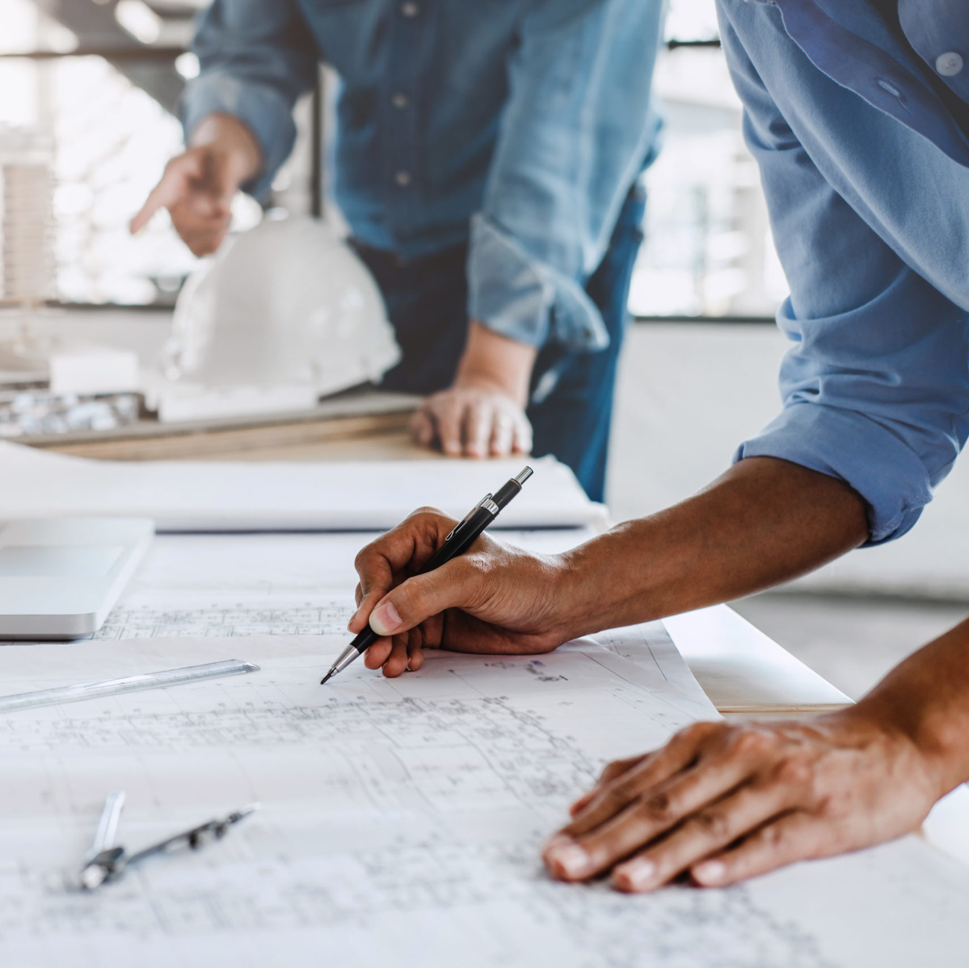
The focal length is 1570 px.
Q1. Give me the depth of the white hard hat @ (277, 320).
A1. Roughly 5.2 feet.

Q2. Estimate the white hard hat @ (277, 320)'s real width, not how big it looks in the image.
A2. About 0.7 feet across.

